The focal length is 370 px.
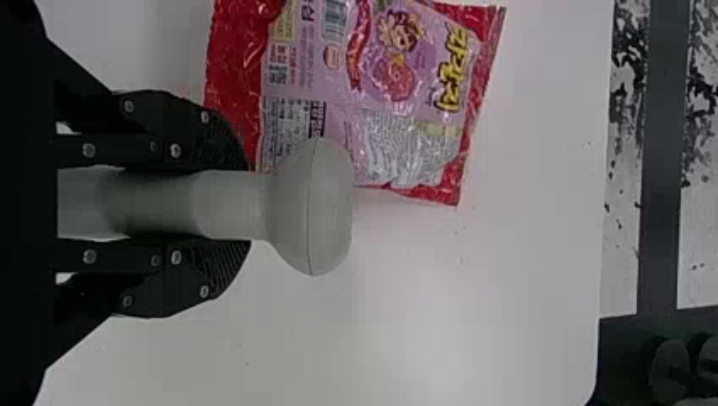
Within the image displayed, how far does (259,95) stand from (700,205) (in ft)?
8.02

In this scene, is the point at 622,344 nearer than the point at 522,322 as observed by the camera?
No

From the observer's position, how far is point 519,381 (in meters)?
0.40

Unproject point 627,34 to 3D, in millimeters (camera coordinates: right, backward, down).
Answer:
(1182, -1641, -753)

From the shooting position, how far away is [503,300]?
1.269ft

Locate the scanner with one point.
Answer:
(309, 207)

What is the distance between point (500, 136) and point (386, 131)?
168 millimetres

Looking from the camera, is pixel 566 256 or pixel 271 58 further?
pixel 566 256

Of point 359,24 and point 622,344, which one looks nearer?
point 359,24

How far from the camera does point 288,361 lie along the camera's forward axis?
298mm

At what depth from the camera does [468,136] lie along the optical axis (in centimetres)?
32.0

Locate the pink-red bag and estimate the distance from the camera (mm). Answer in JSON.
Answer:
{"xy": [398, 93], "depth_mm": 272}

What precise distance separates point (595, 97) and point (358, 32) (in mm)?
346

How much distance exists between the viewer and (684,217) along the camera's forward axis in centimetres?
183.5

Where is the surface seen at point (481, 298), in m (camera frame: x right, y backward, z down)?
(0.120, -0.375, 0.100)

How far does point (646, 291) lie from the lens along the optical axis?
1713 millimetres

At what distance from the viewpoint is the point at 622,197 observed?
1636 millimetres

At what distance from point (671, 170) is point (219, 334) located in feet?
7.28

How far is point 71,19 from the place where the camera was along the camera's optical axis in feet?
0.77
